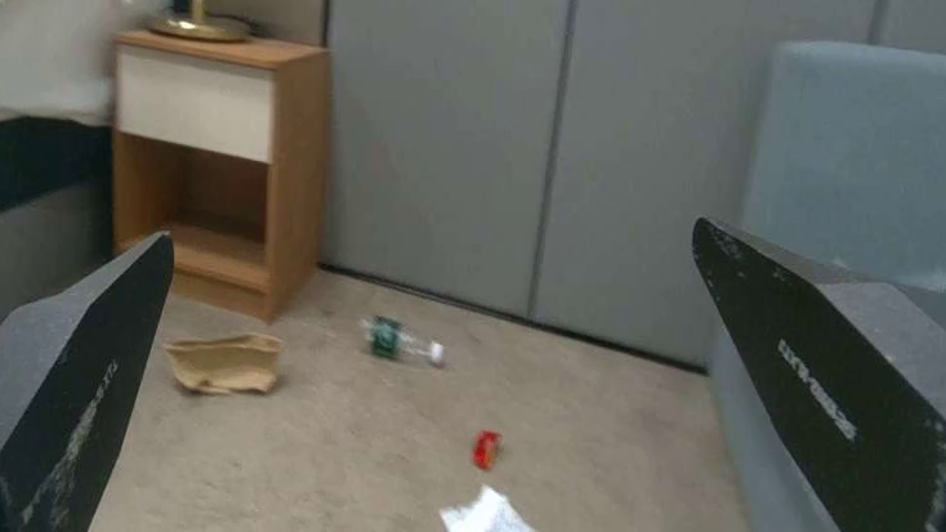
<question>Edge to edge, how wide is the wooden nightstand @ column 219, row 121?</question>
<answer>49.6 cm.</answer>
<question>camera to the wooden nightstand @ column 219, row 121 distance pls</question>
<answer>133.6 cm.</answer>
